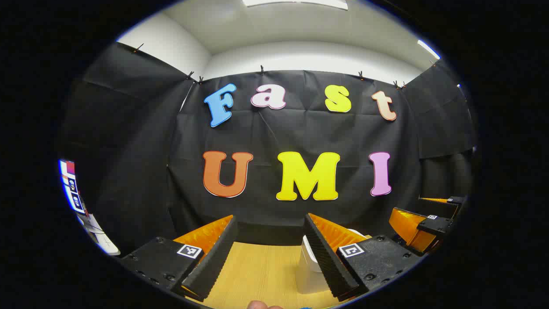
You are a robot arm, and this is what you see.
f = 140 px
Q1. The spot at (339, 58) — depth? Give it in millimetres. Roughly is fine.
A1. 834

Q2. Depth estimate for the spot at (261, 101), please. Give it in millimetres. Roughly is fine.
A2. 805

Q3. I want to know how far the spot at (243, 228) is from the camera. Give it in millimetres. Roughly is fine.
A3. 665

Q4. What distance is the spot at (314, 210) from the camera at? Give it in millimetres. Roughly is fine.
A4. 687

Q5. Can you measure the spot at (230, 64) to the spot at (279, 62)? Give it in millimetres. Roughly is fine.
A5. 480

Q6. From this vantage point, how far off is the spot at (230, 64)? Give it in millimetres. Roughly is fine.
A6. 1039

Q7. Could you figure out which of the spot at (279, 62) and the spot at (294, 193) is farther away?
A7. spot at (279, 62)

